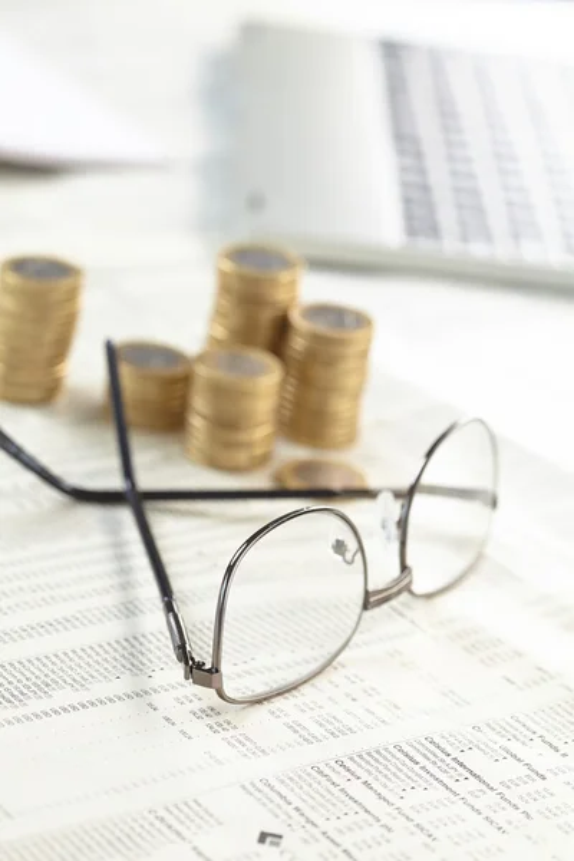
Between the nose pad near (388,533) and the spot at pixel (60,158), which is further from where the shot was taken?
Answer:
The spot at pixel (60,158), I'd say.
Measure how far the spot at pixel (184,561) and the nose pad near (388,533) are from each other. [mm]
Answer:
About 46 millimetres apart.
For this image, determine the depth of the gold coin near (319,475). [mm]
Answer:
That's 555 millimetres.
Depth of the stack of gold coin near (325,375) from the viewer? [mm]
Answer:
The depth is 567 millimetres.
For this image, determine the depth of the spot at pixel (170,564). [mm]
Answer:
Depth: 508 millimetres.
Using depth, how far is the stack of gold coin near (325,375) from the gold coin near (319,475)? [mm]
Answer:
roughly 28 millimetres
